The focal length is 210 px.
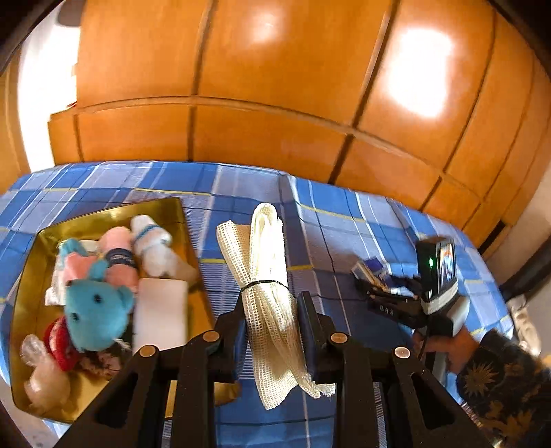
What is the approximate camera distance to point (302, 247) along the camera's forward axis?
0.33 m

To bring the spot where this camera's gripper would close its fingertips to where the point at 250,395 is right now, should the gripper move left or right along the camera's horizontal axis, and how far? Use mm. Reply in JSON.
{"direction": "left", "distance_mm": 23}

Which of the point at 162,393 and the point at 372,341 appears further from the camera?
the point at 372,341

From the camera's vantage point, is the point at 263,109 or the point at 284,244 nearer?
the point at 284,244

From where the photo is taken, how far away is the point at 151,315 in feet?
0.59

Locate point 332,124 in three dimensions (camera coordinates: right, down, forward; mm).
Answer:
(139, -274, 437)

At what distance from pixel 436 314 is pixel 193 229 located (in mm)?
352

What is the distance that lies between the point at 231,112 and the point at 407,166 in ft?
1.67

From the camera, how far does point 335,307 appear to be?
0.891 feet

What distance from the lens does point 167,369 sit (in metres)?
0.06

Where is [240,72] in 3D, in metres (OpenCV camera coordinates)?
(-0.071, -0.353, 0.340)

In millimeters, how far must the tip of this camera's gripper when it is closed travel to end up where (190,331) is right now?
136

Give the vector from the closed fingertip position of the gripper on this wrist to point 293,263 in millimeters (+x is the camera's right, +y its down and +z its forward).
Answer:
(28, -1, 179)

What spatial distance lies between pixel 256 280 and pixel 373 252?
340 millimetres

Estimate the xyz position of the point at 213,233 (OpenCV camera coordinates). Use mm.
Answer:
(-92, -10, 315)

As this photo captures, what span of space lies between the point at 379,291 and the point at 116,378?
0.29 metres

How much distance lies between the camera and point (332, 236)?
1.244 ft

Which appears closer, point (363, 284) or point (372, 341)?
point (372, 341)

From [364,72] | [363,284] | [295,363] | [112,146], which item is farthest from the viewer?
[112,146]

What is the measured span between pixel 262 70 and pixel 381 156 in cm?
37.8

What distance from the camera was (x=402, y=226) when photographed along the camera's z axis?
0.48 m

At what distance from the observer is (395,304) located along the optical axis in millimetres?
225

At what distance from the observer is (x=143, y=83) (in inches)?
12.32

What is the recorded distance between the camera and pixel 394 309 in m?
0.22

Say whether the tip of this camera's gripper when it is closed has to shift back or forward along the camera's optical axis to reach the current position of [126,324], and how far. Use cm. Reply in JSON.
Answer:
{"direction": "forward", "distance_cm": 2.6}

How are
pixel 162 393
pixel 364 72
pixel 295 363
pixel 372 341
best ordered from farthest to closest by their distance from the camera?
pixel 364 72 → pixel 372 341 → pixel 295 363 → pixel 162 393

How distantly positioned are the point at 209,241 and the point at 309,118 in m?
0.36
